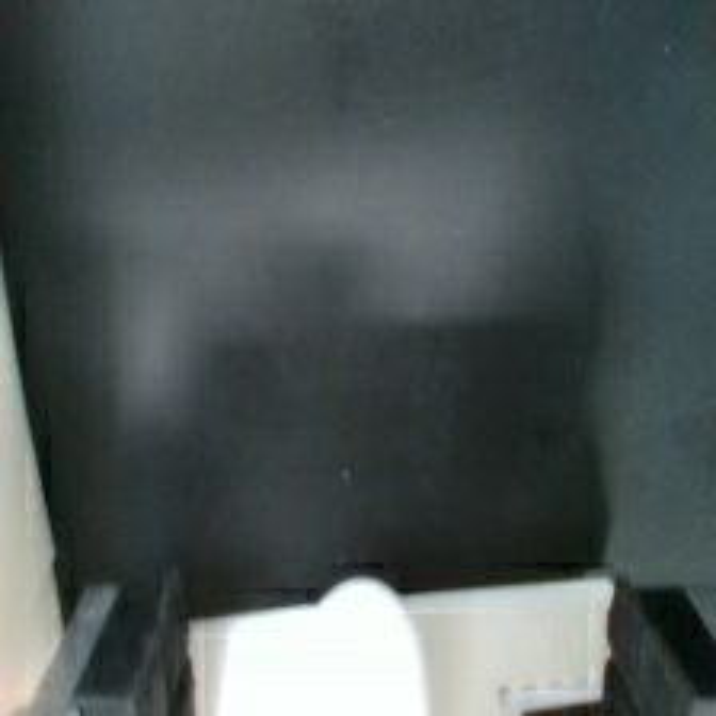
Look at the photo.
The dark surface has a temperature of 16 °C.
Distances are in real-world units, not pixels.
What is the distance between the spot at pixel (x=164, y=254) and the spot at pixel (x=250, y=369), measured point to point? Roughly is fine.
17 millimeters
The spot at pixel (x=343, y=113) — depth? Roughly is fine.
75 millimeters
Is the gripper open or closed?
Open
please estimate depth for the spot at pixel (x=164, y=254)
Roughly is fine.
79 millimeters
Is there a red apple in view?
No, there is no red apple in view.
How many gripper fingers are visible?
Two
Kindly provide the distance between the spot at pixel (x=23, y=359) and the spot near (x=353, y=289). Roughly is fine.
54 millimeters
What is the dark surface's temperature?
The dark surface's temperature is 16 °C.
